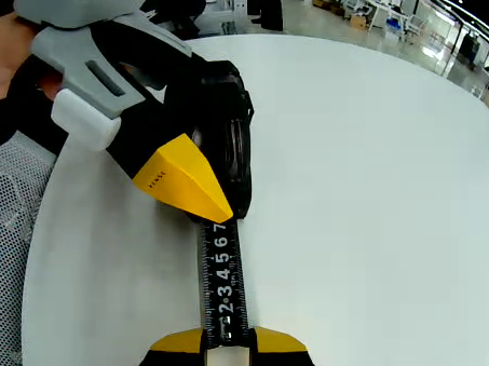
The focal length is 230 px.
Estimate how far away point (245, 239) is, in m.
0.15
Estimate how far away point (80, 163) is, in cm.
19.4
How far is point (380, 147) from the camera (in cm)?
17.9
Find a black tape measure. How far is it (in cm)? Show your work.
Location: (225, 317)
Opposite edges: (201, 285), (243, 282)
Size in pixels = √((243 − 201)² + (285 − 282)²) = 42 px
Real size ≈ 2.2 cm
Distance = focal length × real size ÷ size in pixels = 230 × 2.2 ÷ 42 = 12.0 cm
